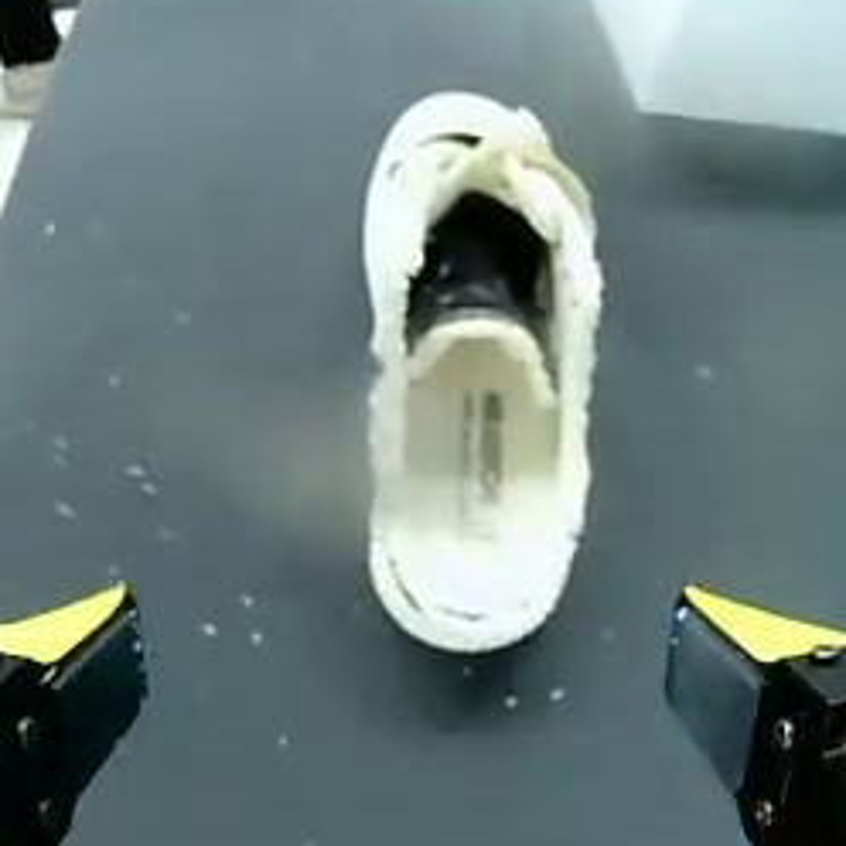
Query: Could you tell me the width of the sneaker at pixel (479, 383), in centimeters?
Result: 7.8
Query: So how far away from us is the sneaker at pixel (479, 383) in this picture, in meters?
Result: 0.295
